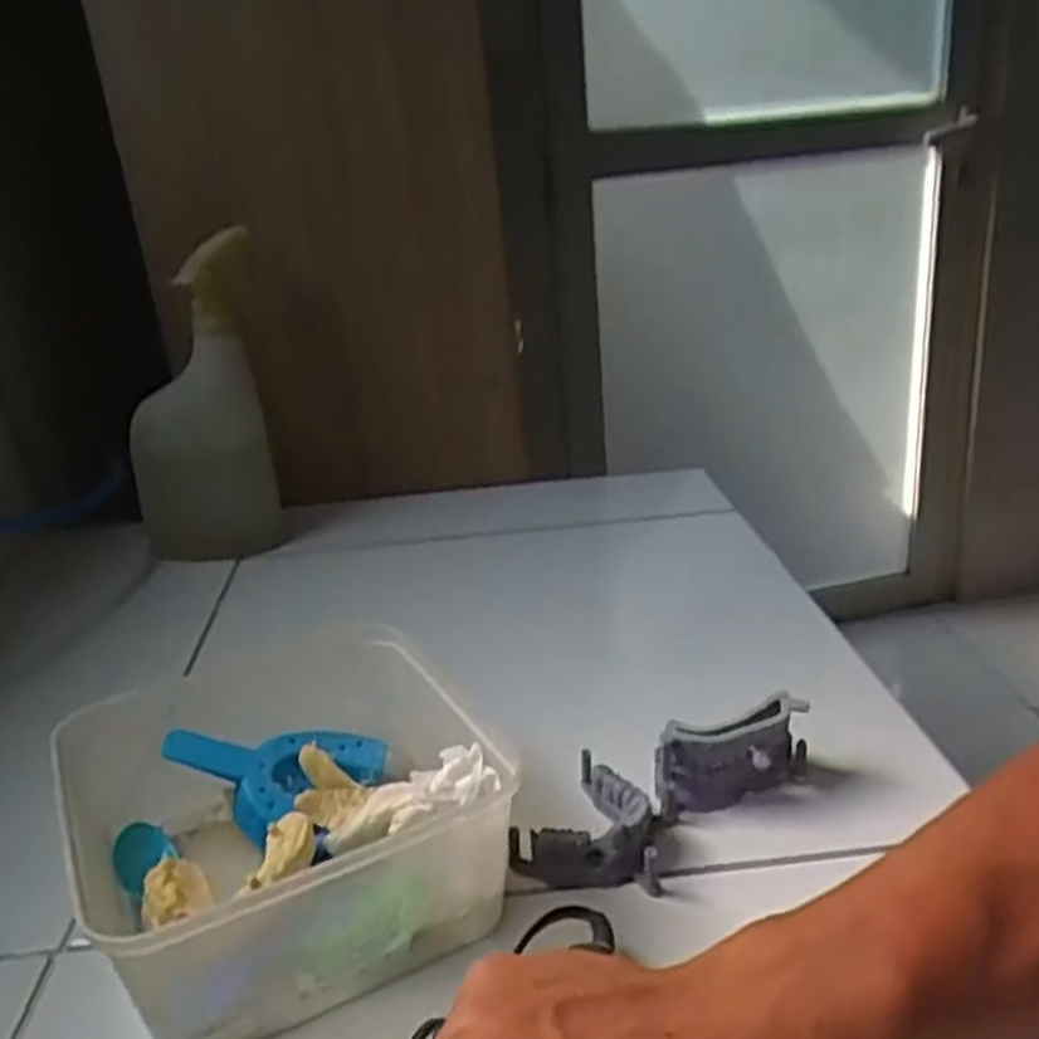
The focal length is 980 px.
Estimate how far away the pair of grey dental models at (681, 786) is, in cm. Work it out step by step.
Opposite edges: (548, 887), (783, 691)
Physical span ≈ 14.1 cm
Apparent span = √((783 - 548)² + (887 - 691)²) = 306 px
Distance from the camera = focal length × physical span / apparent span = 980 × 14.1 / 306 = 45.2 cm
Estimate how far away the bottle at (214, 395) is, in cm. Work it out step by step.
Opposite edges: (204, 240), (243, 556)
Physical span ≈ 24.9 cm
Apparent span = √((243 - 204)² + (556 - 240)²) = 318 px
Distance from the camera = focal length × physical span / apparent span = 980 × 24.9 / 318 = 76.7 cm
